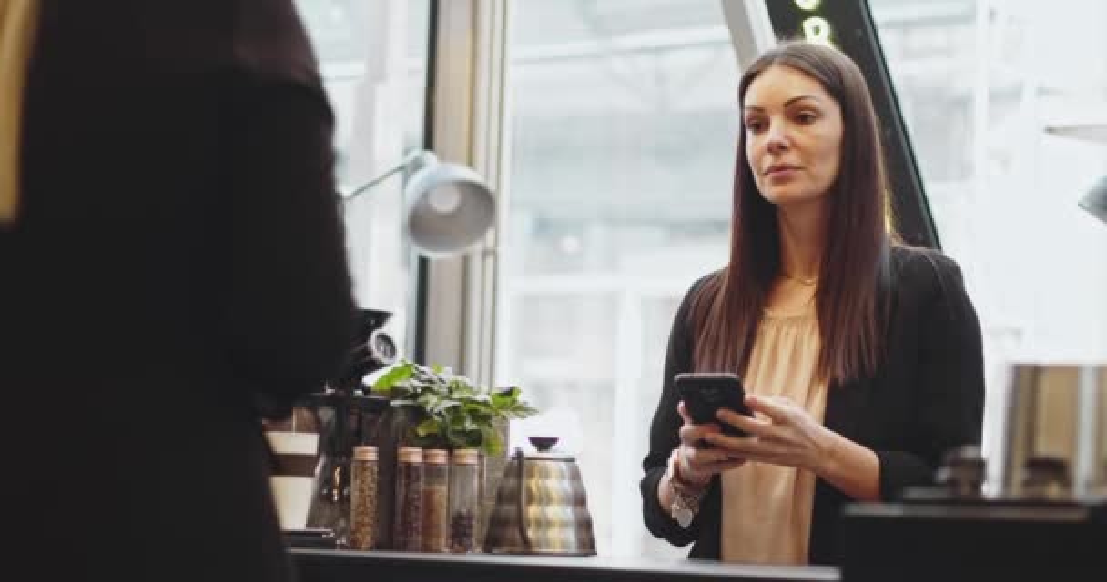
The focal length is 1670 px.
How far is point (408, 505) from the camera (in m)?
2.820
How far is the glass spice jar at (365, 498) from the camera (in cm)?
284.2
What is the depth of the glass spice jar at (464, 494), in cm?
281.6
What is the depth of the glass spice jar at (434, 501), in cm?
280.3
